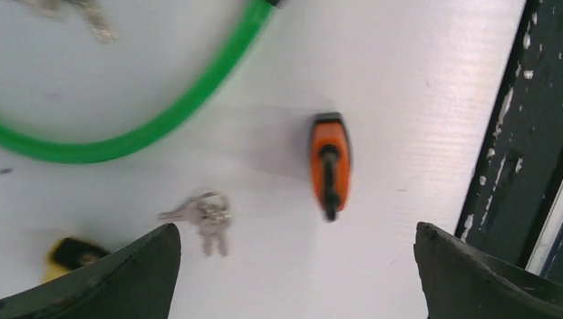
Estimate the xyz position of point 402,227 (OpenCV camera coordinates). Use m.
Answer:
(0.080, 0.045, 0.251)

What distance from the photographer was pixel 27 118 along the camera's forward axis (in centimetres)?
25.3

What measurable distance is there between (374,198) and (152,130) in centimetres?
14.1

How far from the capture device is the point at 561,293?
77mm

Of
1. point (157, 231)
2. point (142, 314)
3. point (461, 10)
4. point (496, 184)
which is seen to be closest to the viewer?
point (142, 314)

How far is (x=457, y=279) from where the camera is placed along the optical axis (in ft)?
0.337

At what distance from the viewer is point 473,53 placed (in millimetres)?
207

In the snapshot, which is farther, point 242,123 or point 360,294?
point 360,294

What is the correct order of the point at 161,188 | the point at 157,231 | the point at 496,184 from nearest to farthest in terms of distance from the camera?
the point at 157,231 < the point at 496,184 < the point at 161,188

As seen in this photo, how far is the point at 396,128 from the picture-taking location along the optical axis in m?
0.227

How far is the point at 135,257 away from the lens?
4.24 inches

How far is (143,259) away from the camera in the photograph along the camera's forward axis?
0.369ft

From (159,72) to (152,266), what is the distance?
14.3 cm

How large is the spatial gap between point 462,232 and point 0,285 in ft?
1.154

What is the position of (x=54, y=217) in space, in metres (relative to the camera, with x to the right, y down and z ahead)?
(-0.160, 0.042, 0.280)

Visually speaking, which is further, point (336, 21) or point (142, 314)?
point (336, 21)

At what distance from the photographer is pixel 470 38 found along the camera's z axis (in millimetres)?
204

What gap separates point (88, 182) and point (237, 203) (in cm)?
10.1

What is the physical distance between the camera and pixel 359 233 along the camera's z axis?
0.256 meters

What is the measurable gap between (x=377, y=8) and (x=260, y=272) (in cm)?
18.7

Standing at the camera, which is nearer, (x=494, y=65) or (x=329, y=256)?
(x=494, y=65)

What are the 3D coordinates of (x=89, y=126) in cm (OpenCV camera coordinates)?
(-11.9, -2.0, 25.0)

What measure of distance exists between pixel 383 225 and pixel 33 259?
10.28 inches
